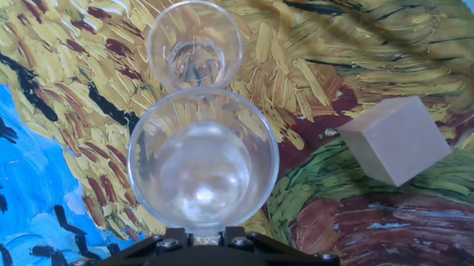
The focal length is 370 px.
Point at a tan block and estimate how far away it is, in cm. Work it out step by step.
Position in the image: (395, 140)
Opposite edges: (358, 163), (431, 117)
Span in the image = sqrt((431 - 358)^2 + (163 - 117)^2) = 86 px
Real span: about 7.9 cm
Depth = focal length * real span / span in the image = 370 * 7.9 / 86 = 34.0 cm
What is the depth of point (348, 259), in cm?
38.9
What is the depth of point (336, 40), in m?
0.382
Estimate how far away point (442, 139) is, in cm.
32.9
